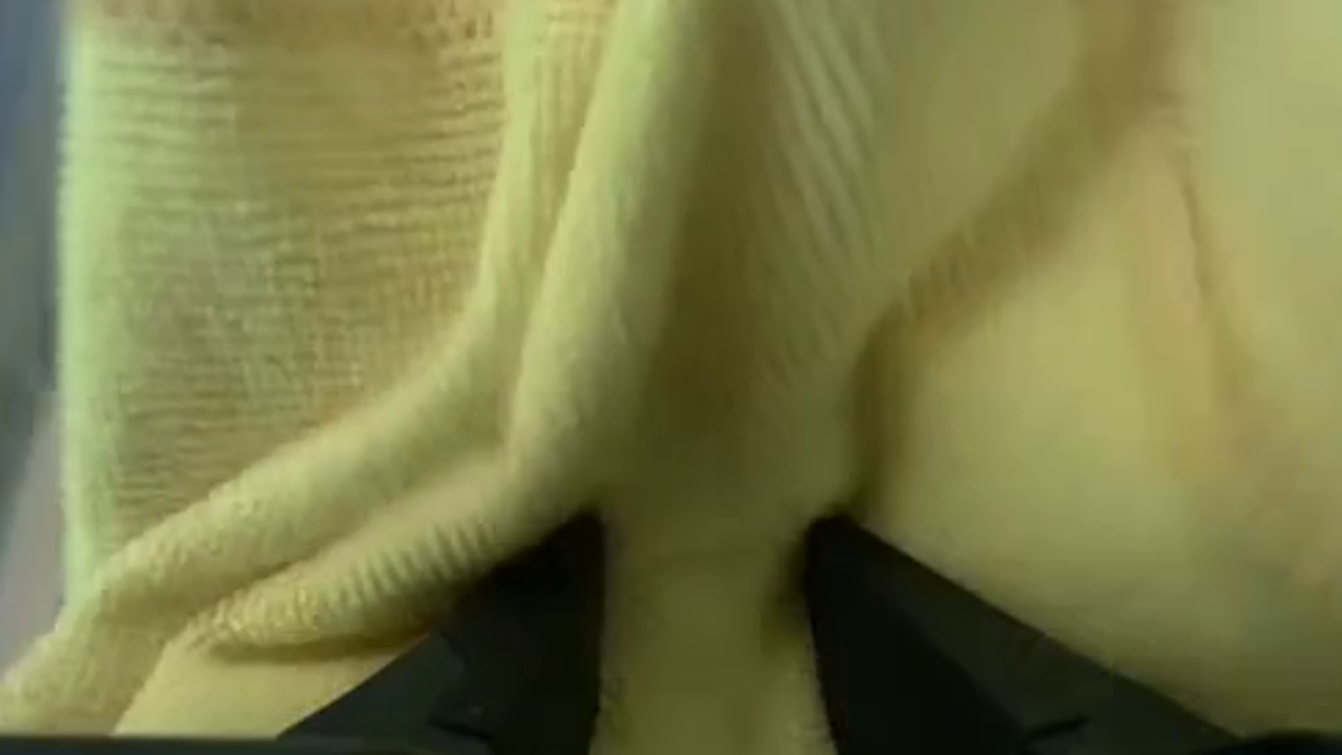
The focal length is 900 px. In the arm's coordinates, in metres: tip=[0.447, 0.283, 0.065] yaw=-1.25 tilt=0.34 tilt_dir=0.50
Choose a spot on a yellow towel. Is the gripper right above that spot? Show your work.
Yellow towel: at (695, 679)
Where the gripper would land: (716, 565)
Offset right in the image ≈ -0.003 m
Offset up in the image ≈ -0.011 m
Image right, in the arm's axes = (cos(yaw), sin(yaw)) = (cos(-1.25), sin(-1.25)) = (0.315, -0.949)
Image up, in the arm's axes = (-sin(yaw), cos(yaw)) = (0.949, 0.315)
Move = offset right × image right + offset up × image up = -0.003 × (0.315, -0.949) + (-0.011) × (0.949, 0.315) = (-0.011, -0.001) m
Target = tip + move = (0.447, 0.283) + (-0.011, -0.001) = (0.436, 0.282) m
Distance to move = √((-0.011)² + (-0.001)²) = 0.011 m
Lined up (within 0.02 m)? 0.011 < 0.02, so yes
